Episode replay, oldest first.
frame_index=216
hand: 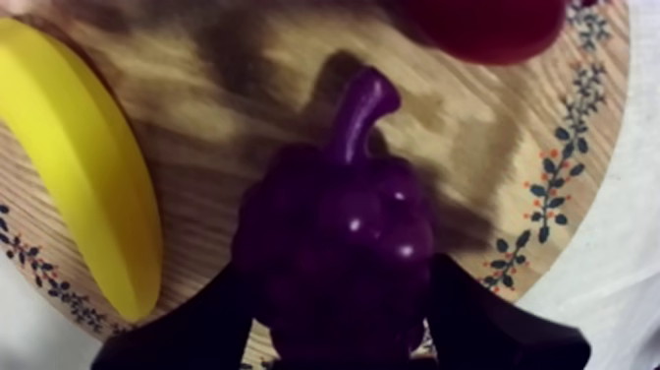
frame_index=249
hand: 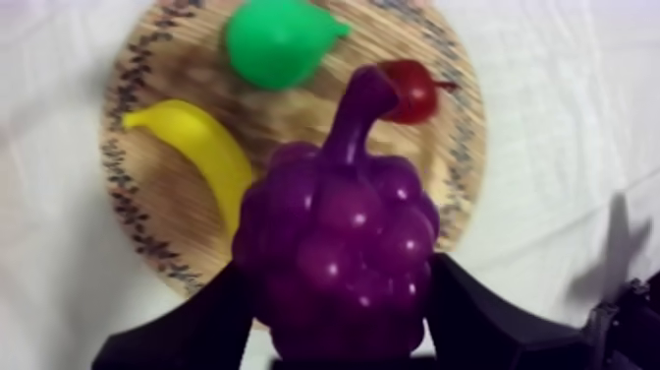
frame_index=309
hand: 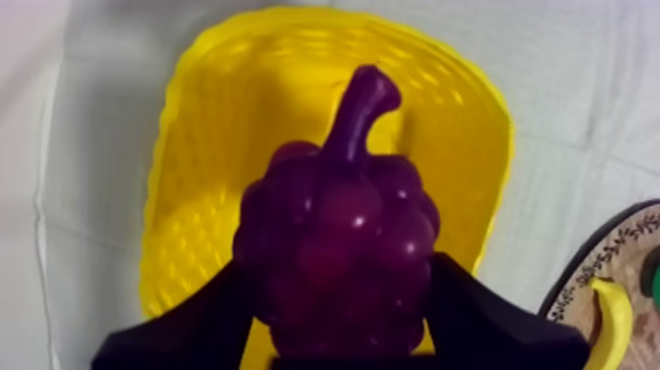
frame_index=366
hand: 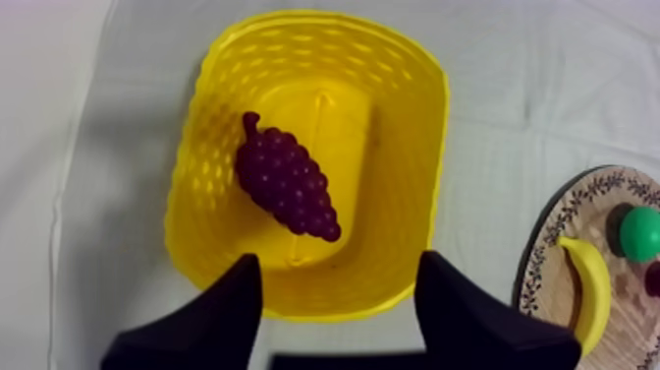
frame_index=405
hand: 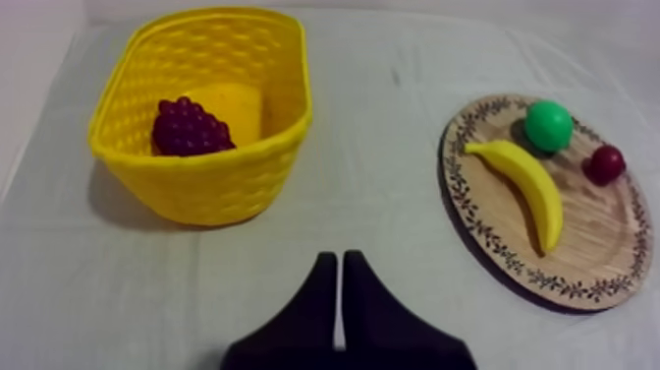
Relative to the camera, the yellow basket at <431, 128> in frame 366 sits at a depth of 29 centimeters.
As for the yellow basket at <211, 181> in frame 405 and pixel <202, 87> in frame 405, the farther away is pixel <202, 87> in frame 405.
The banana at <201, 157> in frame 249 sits 26 centimeters from the camera.
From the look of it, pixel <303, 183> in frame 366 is 33 centimeters from the camera.
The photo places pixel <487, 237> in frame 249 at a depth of 35 centimeters.
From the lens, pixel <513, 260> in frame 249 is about 36 centimeters away.
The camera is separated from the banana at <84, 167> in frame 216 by 11 centimeters.
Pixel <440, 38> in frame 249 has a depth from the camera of 29 centimeters.
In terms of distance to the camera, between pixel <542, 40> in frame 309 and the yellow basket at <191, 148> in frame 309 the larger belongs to pixel <542, 40> in frame 309.
